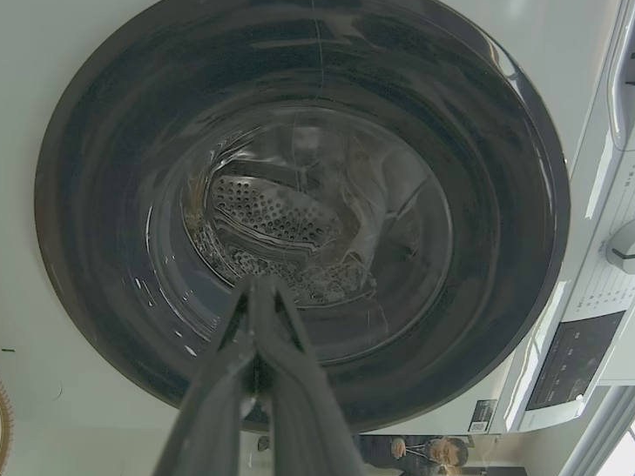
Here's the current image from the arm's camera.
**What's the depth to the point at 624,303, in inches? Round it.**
Around 21 in.

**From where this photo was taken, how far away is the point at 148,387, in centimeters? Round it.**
Around 46 cm.

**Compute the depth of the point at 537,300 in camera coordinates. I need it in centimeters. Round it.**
Around 41 cm.

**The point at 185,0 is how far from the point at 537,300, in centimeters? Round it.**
Around 39 cm.

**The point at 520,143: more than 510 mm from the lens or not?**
No.

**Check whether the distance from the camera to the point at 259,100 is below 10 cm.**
No.

